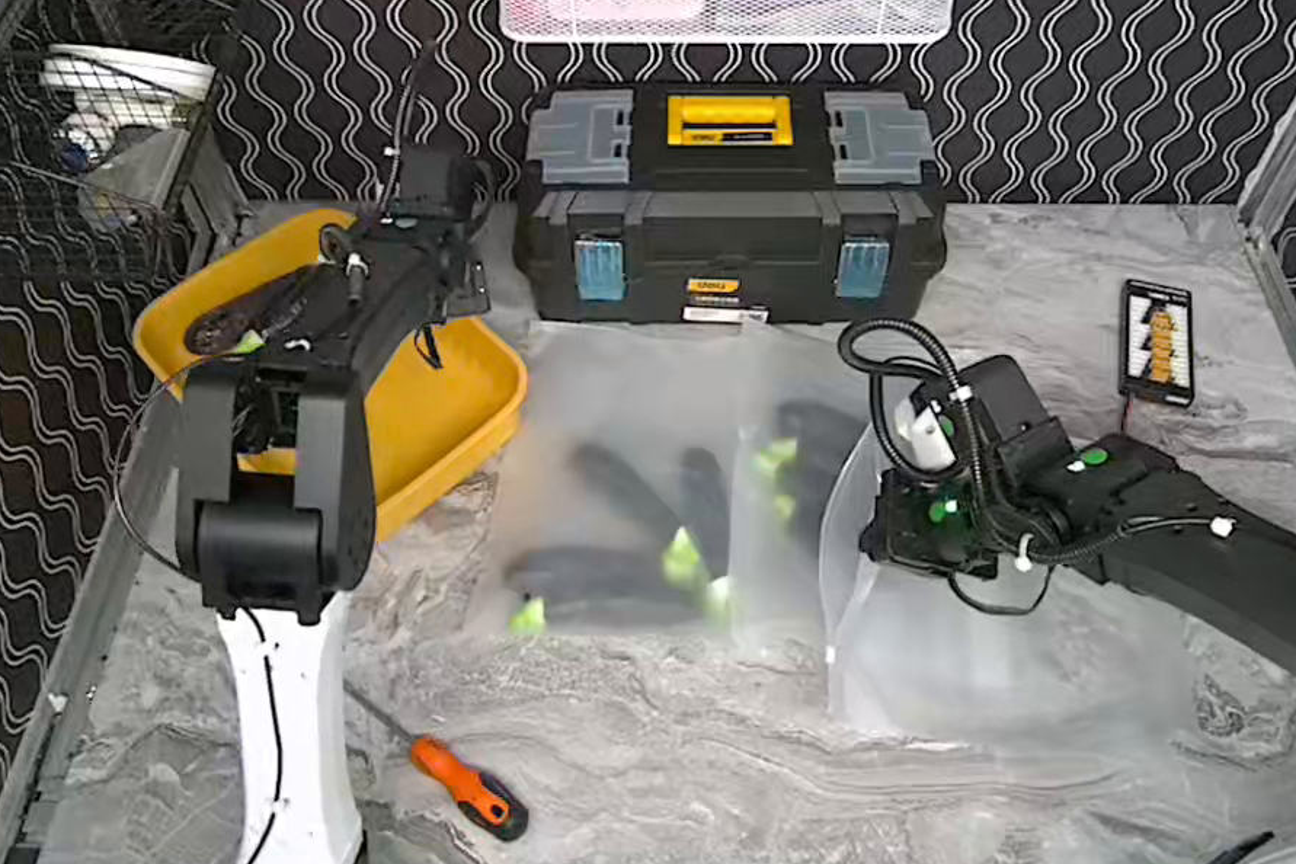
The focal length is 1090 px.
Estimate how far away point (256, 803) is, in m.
0.634
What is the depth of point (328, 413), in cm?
58.2
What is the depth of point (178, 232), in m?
1.219
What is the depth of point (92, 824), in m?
0.829
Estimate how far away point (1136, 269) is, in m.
1.181
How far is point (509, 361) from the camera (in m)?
1.021
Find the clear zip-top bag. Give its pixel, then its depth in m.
(611, 517), 0.975 m
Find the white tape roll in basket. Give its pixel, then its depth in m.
(96, 88), 0.807 m
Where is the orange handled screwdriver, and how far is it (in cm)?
(492, 805), 80.4 cm
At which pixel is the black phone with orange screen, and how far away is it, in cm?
(1154, 319), 110.9 cm
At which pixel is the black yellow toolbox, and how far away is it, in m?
(693, 208), 0.999 m
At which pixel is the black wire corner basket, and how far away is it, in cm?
(74, 98), 90.7 cm
